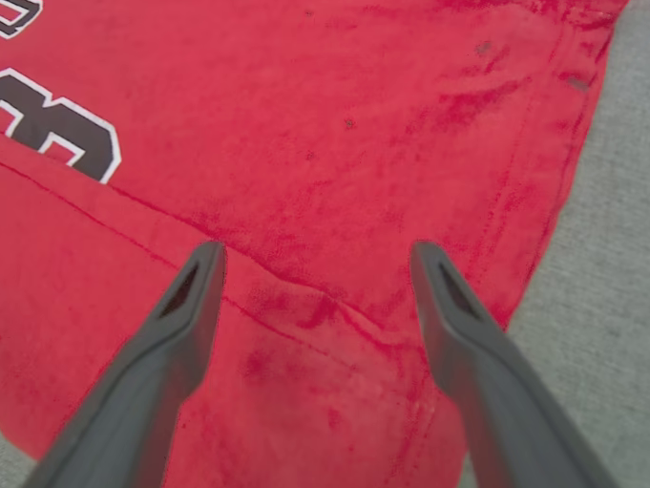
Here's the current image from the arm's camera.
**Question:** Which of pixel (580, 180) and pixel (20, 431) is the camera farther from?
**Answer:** Probably pixel (580, 180).

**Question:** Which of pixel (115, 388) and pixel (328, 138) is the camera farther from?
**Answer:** Probably pixel (328, 138).

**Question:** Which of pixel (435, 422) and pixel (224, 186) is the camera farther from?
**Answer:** Probably pixel (224, 186).

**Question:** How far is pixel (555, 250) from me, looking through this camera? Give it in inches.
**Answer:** I'd say 6.1 inches.

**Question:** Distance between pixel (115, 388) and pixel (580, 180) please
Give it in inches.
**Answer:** 6.3 inches

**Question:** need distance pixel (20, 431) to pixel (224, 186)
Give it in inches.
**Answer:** That's roughly 4.0 inches.

